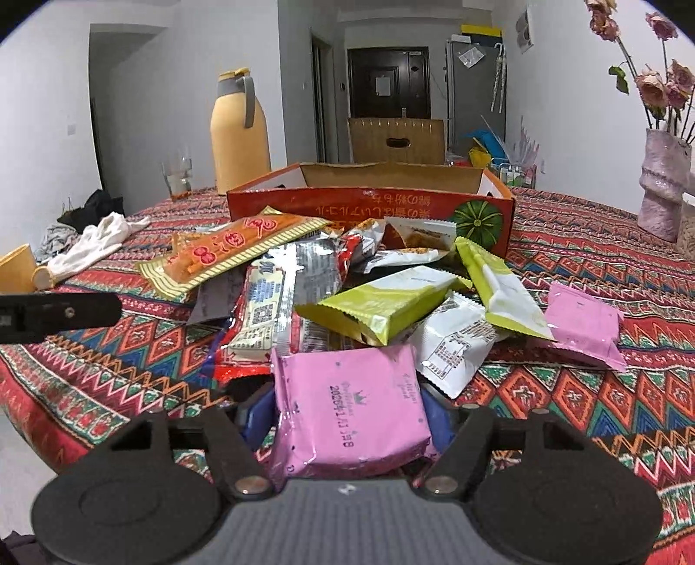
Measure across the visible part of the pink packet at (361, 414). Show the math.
Real span ≈ 5.5 cm
Endpoints: (280, 417), (424, 412)
Span in pixels = √((424 − 280)² + (417 − 412)²) = 144 px
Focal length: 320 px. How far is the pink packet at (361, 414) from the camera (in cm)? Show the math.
Depth = focal length × real span / span in pixels = 320 × 5.5 / 144 = 12.2 cm
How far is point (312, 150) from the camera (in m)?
3.234
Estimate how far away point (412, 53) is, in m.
3.474
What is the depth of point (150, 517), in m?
0.040
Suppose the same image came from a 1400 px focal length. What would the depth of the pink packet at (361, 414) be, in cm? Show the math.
Depth = focal length × real span / span in pixels = 1400 × 5.5 / 144 = 53.5 cm
